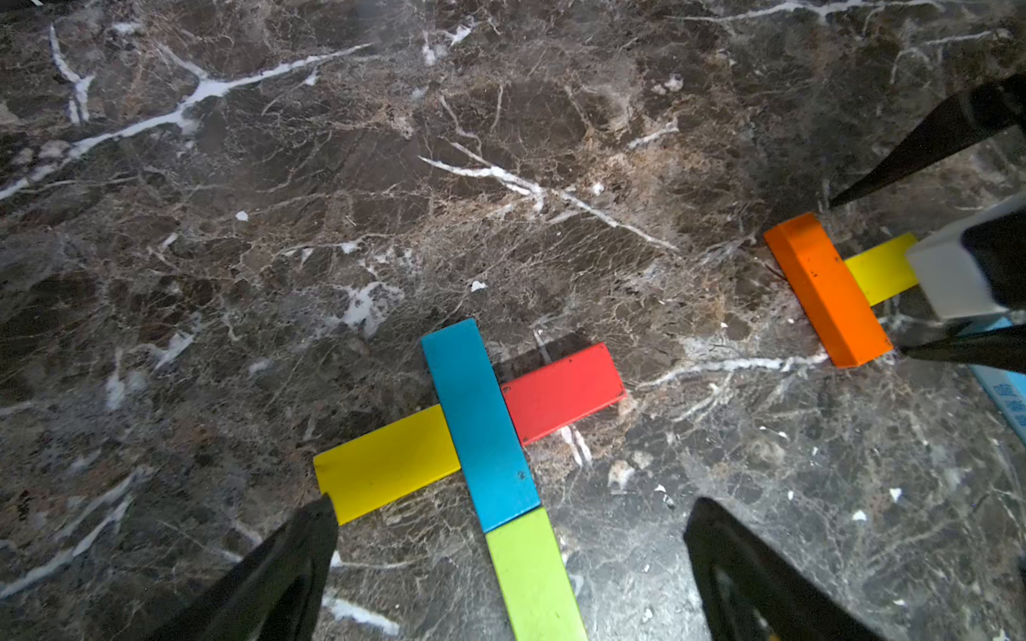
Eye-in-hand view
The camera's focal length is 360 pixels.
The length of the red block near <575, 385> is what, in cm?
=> Roughly 5.9 centimetres.
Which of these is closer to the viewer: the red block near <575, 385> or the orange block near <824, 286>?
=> Closer: the red block
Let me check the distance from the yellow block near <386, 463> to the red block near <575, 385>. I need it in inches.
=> Somewhere around 3.8 inches.
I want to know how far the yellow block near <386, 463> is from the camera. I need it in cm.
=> Roughly 16.4 centimetres from the viewpoint.
